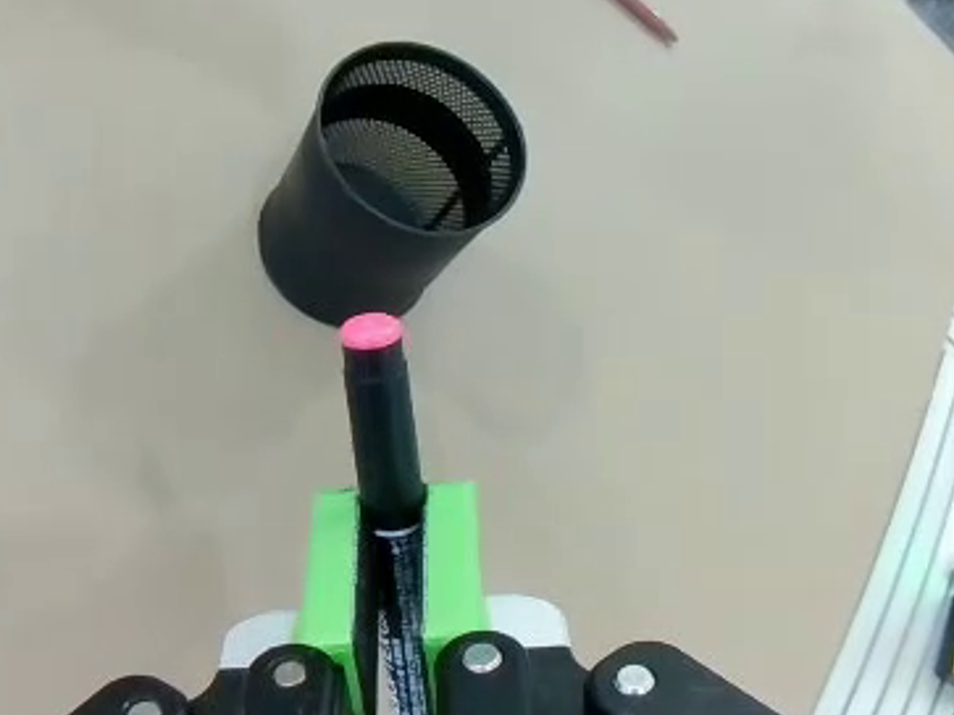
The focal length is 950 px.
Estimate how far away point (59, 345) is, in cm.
37.2
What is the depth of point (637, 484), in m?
0.440
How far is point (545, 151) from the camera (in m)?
0.493
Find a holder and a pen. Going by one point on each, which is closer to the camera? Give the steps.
Holder: at (392, 174), depth ≈ 41.8 cm
Pen: at (379, 484), depth ≈ 13.9 cm
Compare the depths: 13.9 < 41.8
Closer: pen
